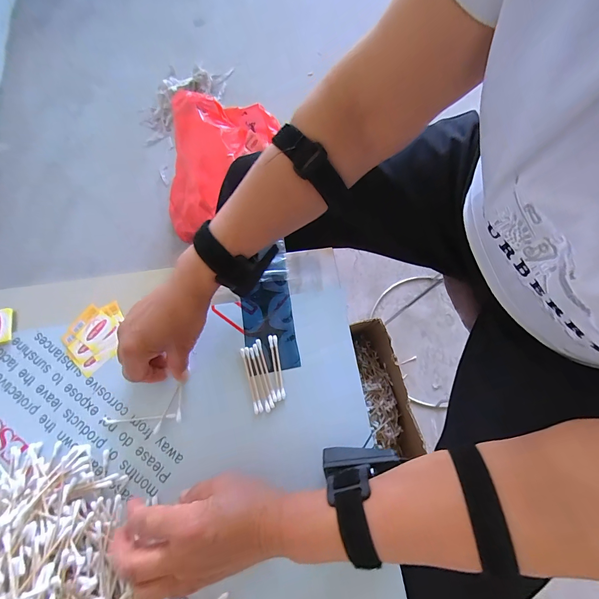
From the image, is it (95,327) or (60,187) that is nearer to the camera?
(95,327)

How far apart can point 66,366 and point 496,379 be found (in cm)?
49.7

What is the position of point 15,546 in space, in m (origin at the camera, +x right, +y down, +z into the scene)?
(-0.237, 0.206, 0.264)

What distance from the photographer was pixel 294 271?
0.401 metres

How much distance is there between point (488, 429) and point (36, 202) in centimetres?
135.4

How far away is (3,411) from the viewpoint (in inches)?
13.32

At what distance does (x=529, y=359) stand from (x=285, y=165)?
346 millimetres

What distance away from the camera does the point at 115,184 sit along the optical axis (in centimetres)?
108.9

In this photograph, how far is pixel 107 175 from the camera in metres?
1.056

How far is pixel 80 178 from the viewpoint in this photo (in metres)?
1.034

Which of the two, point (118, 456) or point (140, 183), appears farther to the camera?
point (140, 183)

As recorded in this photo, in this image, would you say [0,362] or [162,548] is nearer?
[162,548]

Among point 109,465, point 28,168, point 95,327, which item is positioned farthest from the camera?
point 28,168

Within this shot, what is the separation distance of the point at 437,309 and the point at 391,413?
0.327 meters

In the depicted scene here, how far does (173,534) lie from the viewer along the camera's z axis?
23.4cm

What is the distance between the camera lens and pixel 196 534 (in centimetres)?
23.4

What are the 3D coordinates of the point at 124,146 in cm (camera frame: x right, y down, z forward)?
(-55.5, -48.4, 100.3)

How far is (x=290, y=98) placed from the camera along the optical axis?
1345mm

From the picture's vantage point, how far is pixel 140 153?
1025mm

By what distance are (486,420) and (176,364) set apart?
34.9cm

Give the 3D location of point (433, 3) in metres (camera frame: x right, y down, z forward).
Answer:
(0.079, -0.175, 0.187)

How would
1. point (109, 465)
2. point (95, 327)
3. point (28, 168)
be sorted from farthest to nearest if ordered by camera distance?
point (28, 168)
point (95, 327)
point (109, 465)

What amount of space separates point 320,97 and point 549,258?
195 mm
